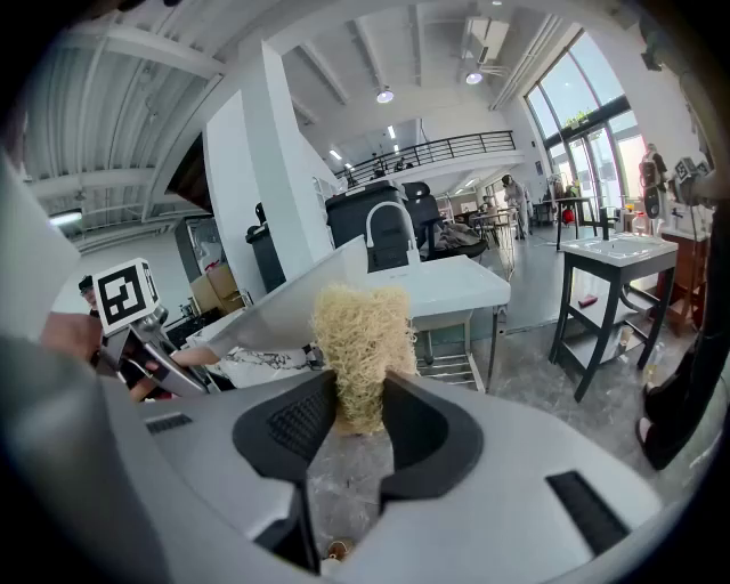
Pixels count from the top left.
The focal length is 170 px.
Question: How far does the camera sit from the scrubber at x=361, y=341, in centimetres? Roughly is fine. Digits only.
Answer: 10

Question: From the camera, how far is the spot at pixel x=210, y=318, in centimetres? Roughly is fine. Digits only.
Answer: 117

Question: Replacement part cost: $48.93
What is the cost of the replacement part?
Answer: $48.93

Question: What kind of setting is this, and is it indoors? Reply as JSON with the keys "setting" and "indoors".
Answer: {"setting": "large open room with a high ceiling and an upper level", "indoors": true}

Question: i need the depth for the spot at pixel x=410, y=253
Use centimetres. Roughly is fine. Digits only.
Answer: 78

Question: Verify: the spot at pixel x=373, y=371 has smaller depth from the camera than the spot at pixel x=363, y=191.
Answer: Yes.

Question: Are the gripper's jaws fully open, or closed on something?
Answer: Closed on something

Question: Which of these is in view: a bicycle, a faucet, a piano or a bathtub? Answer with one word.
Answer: Faucet

